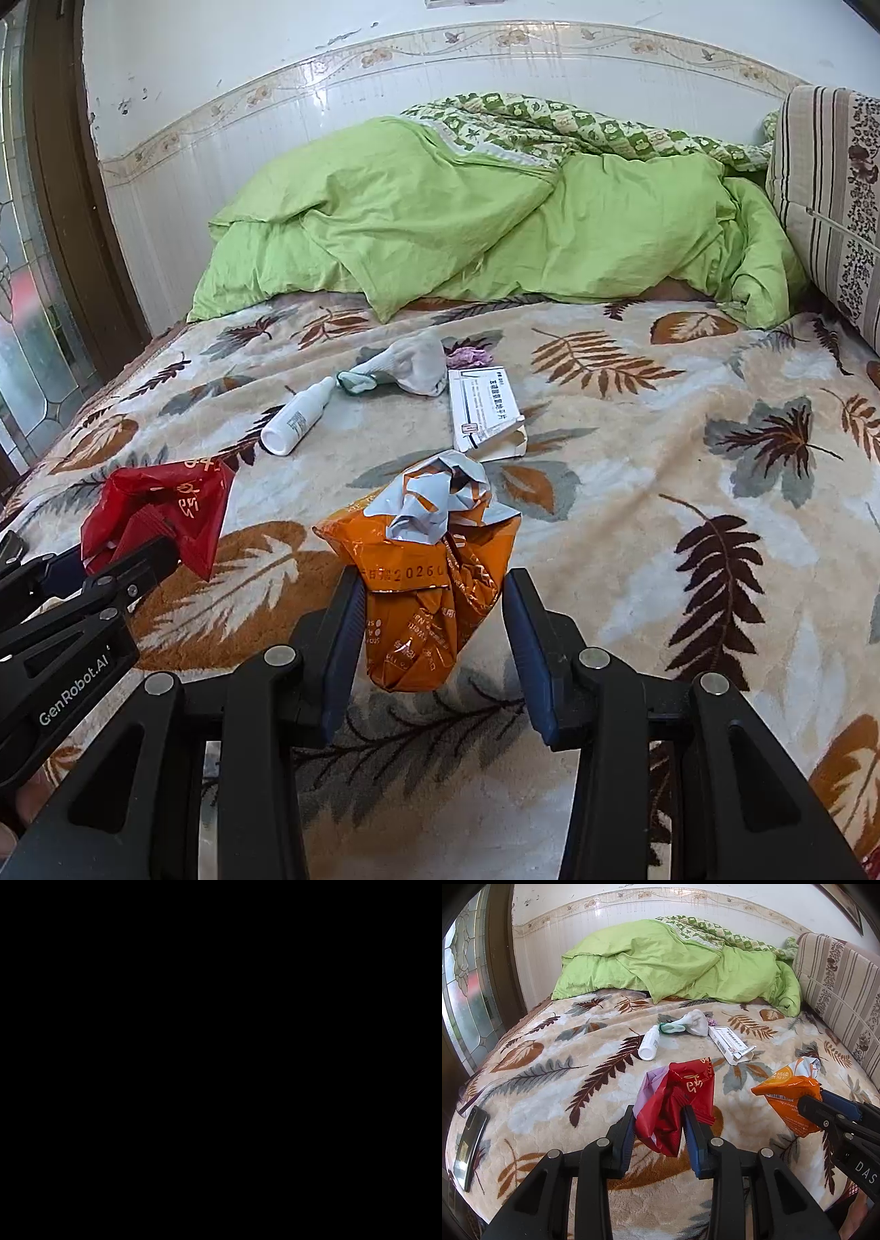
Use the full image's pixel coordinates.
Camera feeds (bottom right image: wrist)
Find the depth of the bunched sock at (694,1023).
Approx. 0.332 meters
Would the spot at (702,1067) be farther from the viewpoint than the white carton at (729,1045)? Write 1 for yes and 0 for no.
0
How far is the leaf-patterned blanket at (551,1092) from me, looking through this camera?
Approx. 0.220 meters
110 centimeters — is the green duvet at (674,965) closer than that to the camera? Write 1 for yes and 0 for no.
1
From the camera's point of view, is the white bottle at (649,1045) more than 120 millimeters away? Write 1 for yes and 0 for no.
1
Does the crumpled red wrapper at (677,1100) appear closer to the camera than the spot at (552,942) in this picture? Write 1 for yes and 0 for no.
1
